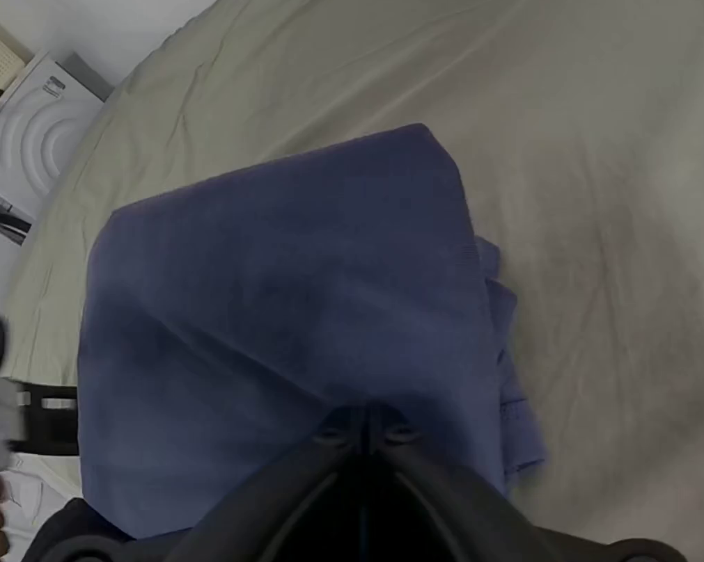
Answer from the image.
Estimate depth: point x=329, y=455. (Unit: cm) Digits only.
8.5
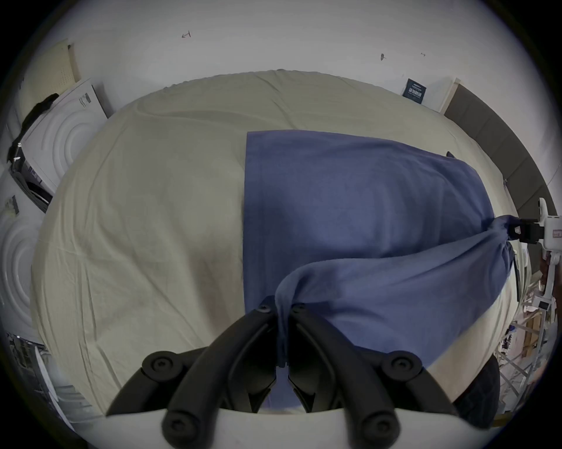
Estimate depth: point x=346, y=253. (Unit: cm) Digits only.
15.7
